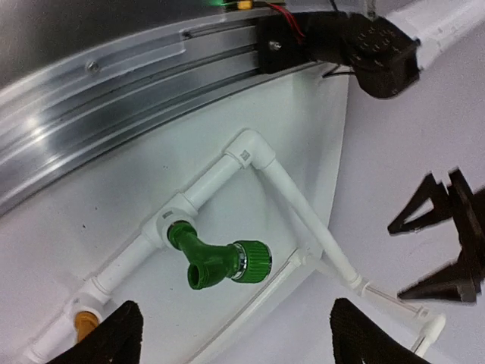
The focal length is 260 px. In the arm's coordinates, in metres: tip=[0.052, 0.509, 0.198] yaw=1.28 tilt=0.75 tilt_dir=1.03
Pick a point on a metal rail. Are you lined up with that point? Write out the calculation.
Metal rail: at (114, 84)
Where the gripper would land, going straight down: (97, 149)
Offset right in the image ≈ 0.028 m
Offset up in the image ≈ 0.051 m
Image right, in the arm's axes = (cos(yaw), sin(yaw)) = (cos(1.28), sin(1.28)) = (0.287, 0.958)
Image up, in the arm's axes = (-sin(yaw), cos(yaw)) = (-0.958, 0.287)
Move = offset right × image right + offset up × image up = 0.028 × (0.287, 0.958) + 0.051 × (-0.958, 0.287) = (-0.041, 0.041) m
New position = tip + move = (0.052, 0.509) + (-0.041, 0.041) = (0.011, 0.550) m
Distance to move = √((-0.041)² + 0.041²) = 0.058 m
Lined up (within 0.02 m)? 0.058 ≥ 0.02, so no
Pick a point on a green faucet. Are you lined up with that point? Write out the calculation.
Green faucet: at (221, 262)
Where the gripper would land, going straight down: (97, 149)
Offset right in the image ≈ 0.038 m
Offset up in the image ≈ -0.064 m
Image right, in the arm's axes = (cos(yaw), sin(yaw)) = (cos(1.28), sin(1.28)) = (0.287, 0.958)
Image up, in the arm's axes = (-sin(yaw), cos(yaw)) = (-0.958, 0.287)
Move = offset right × image right + offset up × image up = 0.038 × (0.287, 0.958) + (-0.064) × (-0.958, 0.287) = (0.072, 0.018) m
New position = tip + move = (0.052, 0.509) + (0.072, 0.018) = (0.124, 0.527) m
Distance to move = √(0.072² + 0.018²) = 0.074 m
Lined up (within 0.02 m)? 0.074 ≥ 0.02, so no
